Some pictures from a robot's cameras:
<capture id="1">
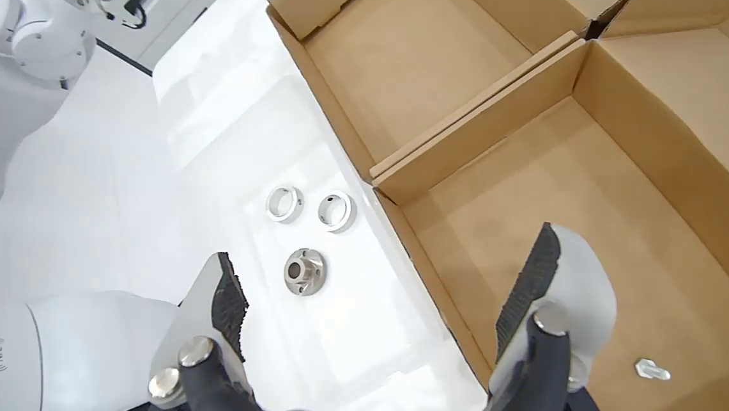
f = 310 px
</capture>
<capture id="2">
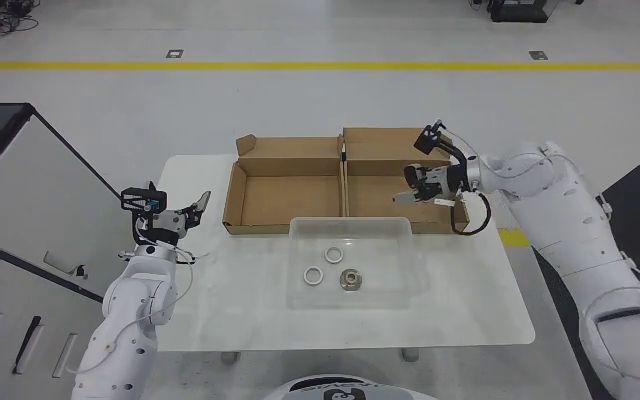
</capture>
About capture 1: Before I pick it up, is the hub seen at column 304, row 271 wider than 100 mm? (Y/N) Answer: N
